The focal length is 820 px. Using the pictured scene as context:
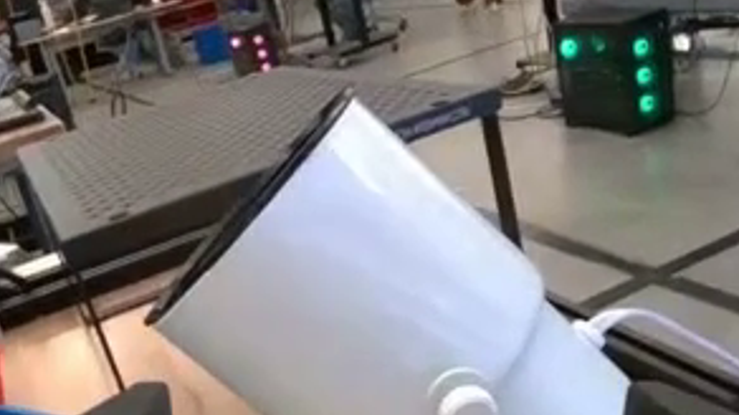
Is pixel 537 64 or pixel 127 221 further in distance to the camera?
pixel 537 64

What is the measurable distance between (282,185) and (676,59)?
3583 millimetres

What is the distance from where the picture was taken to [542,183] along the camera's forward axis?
3.039 meters

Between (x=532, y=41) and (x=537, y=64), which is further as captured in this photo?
(x=532, y=41)

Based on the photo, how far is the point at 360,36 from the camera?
15.522 feet

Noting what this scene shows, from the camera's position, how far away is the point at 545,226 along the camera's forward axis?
8.797ft

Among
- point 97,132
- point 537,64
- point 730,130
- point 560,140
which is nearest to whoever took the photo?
point 97,132

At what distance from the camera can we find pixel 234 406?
492 millimetres

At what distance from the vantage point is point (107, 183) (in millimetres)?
432

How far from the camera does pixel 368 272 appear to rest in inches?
9.57

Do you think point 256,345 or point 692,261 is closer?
point 256,345

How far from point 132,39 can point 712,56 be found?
9.638 feet

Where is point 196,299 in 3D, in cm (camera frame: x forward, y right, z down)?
(24.5, -5.3, 2.8)

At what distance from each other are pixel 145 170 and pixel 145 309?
258 millimetres

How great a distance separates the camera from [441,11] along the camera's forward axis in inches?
194.59

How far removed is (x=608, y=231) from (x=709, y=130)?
36.86 inches

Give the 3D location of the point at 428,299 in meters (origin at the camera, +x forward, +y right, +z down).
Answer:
(0.248, 0.018, 0.028)

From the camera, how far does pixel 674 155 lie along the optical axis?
3024 mm

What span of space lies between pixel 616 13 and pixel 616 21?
83 millimetres

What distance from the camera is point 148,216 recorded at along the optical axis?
363mm

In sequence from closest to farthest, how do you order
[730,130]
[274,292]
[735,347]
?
1. [274,292]
2. [735,347]
3. [730,130]

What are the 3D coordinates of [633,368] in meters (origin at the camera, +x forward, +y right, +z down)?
(0.416, 0.133, 0.082)

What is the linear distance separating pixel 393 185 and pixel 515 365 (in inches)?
2.71
